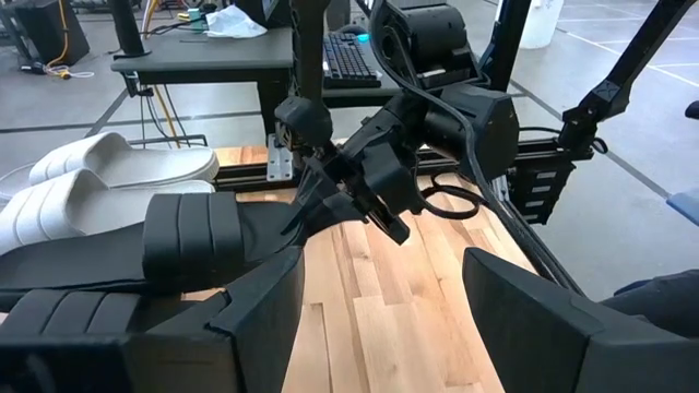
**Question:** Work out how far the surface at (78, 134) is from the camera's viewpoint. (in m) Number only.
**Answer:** 2.501

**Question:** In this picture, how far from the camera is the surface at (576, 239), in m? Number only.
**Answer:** 1.740

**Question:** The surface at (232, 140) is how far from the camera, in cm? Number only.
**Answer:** 246.1

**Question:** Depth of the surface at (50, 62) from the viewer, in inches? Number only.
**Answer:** 134.0

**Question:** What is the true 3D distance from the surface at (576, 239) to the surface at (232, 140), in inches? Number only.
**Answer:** 85.2

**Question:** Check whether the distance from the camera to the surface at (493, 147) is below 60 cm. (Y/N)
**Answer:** Y

